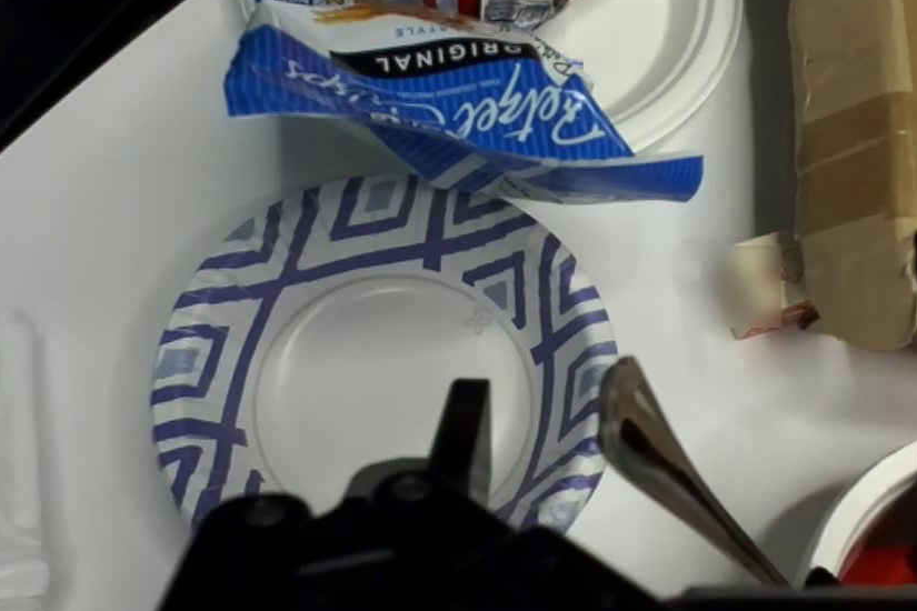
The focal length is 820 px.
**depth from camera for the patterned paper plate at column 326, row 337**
30.0 centimeters

